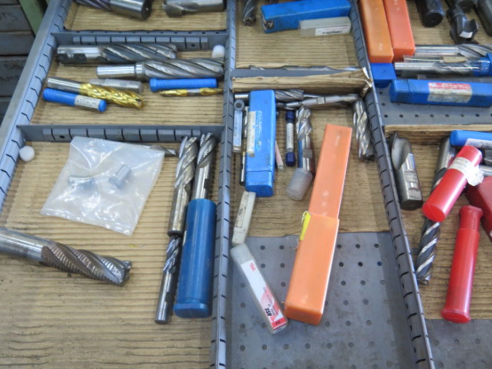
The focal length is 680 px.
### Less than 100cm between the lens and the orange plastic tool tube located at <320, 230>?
Yes.

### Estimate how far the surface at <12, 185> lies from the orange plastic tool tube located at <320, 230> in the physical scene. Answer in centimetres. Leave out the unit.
33

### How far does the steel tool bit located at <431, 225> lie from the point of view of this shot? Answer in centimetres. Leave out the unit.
69

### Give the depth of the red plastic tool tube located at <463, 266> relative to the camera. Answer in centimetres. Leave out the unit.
66

